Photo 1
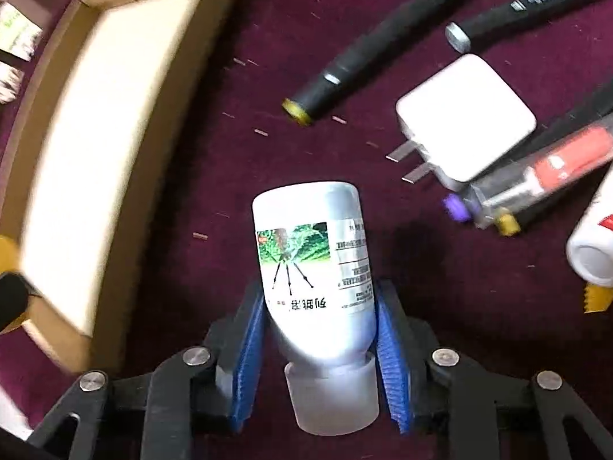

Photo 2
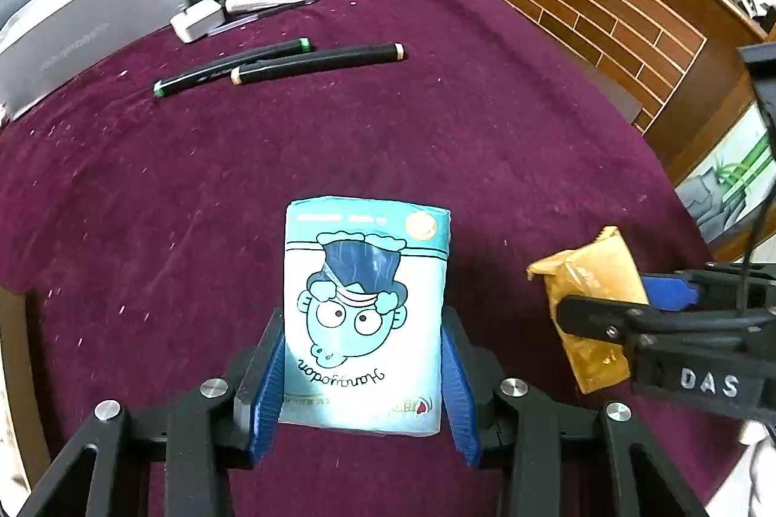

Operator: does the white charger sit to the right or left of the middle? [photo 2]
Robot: left
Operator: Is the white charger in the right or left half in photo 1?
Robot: right
